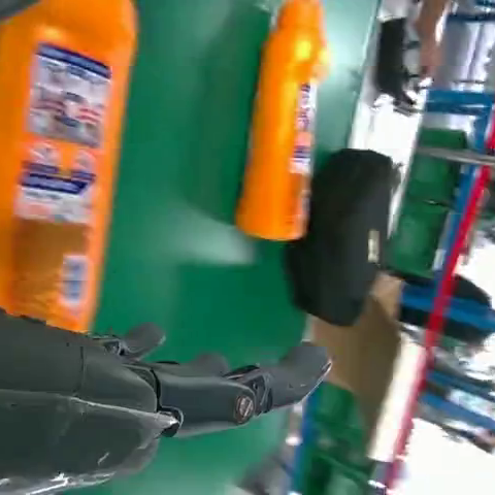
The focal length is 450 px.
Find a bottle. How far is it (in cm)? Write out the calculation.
Pixel: (275, 196)
Endpoints: (255, 113), (314, 123)
Size in the image = √((314 − 255)² + (123 − 113)²) = 60 px
Actual size ≈ 7.0 cm
Distance = focal length × actual size / size in the image = 450 × 7.0 / 60 = 52.5 cm
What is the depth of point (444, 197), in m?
2.50
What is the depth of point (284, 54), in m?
0.49
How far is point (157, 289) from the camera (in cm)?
48.2
